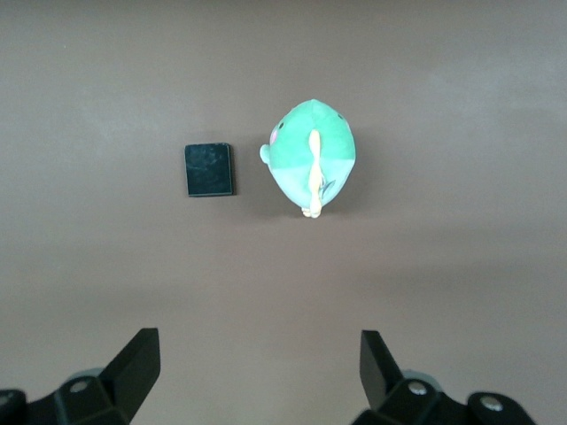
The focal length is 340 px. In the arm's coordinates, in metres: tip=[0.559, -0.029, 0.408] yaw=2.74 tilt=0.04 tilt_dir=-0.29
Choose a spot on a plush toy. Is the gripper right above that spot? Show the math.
Plush toy: pixel (310, 154)
Spot straight below the gripper: (286, 220)
Gap right in the image: about 0.032 m
Gap up in the image: about 0.097 m
Image right, in the arm's axes = (cos(yaw), sin(yaw)) = (cos(2.74), sin(2.74)) = (-0.920, 0.391)
Image up, in the arm's axes = (-sin(yaw), cos(yaw)) = (-0.391, -0.920)
Move = gap right * image right + gap up * image up = 0.032 * (-0.920, 0.391) + 0.097 * (-0.391, -0.920) = (-0.067, -0.077) m
Goal = tip + move = (0.559, -0.029) + (-0.067, -0.077) = (0.492, -0.106) m
Distance to move = sqrt((-0.067)^2 + (-0.077)^2) = 0.102 m
Lined up (within 0.02 m)? 0.102 >= 0.02, so no
